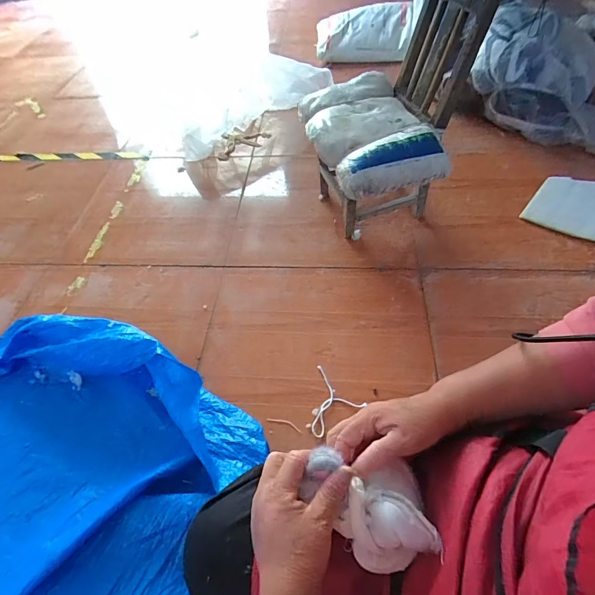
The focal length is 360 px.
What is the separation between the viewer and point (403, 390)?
850mm

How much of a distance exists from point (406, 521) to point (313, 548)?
0.09m

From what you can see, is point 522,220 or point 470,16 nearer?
point 470,16

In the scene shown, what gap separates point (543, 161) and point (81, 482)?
1.68 metres

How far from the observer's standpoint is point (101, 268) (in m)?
1.15

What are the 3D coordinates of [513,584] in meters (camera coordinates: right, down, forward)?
(0.154, 0.205, 0.258)

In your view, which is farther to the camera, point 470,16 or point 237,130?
point 237,130

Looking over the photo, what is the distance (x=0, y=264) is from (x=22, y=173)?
0.50 m

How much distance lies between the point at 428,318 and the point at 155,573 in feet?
2.68

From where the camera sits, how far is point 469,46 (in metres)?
0.80

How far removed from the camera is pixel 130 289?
1.08 meters

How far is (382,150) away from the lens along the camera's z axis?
0.86 m

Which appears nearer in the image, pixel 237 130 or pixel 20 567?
pixel 20 567

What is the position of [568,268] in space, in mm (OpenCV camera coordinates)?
(756, -82, 1009)

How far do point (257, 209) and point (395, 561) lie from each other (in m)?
1.08

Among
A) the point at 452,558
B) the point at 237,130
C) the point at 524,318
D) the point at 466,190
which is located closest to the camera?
the point at 452,558

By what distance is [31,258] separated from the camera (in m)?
1.18

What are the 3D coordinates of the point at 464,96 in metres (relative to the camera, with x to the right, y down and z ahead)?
(0.639, -0.767, 1.381)

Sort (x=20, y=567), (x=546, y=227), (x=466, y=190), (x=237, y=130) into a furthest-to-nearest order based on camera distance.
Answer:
(x=237, y=130), (x=466, y=190), (x=546, y=227), (x=20, y=567)

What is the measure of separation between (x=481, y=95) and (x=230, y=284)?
118.2 cm

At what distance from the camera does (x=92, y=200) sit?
1.32 m

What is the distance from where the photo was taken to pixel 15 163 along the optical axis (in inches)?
58.25

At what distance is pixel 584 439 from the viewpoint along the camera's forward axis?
0.25m
